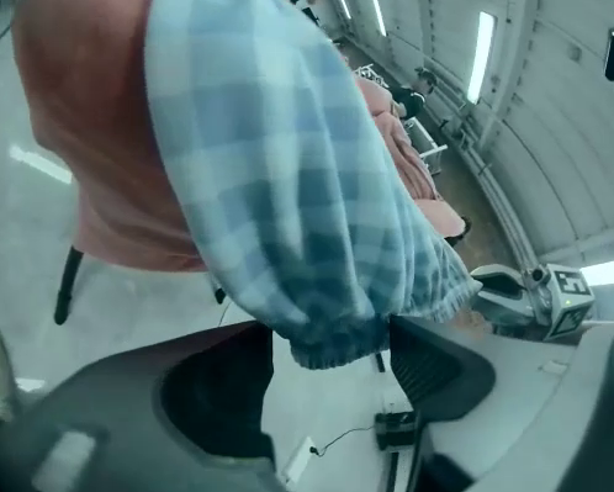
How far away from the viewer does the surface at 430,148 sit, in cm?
~219.6 centimetres.
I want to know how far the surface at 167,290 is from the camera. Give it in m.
~0.551 metres.
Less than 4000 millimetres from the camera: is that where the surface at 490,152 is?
Yes.
